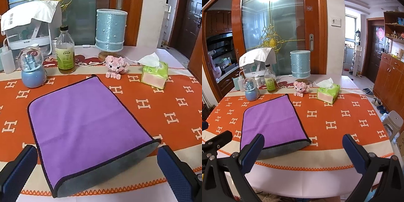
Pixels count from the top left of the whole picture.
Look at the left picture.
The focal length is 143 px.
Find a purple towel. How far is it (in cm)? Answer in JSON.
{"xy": [83, 120], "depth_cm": 40.9}
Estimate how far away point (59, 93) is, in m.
0.487
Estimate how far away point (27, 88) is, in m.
0.513
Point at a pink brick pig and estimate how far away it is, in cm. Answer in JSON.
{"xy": [116, 65], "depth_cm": 53.7}
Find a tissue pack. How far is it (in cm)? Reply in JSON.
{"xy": [155, 72], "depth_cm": 51.0}
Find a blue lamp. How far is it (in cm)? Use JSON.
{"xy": [111, 27], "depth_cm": 53.1}
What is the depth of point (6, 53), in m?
0.531
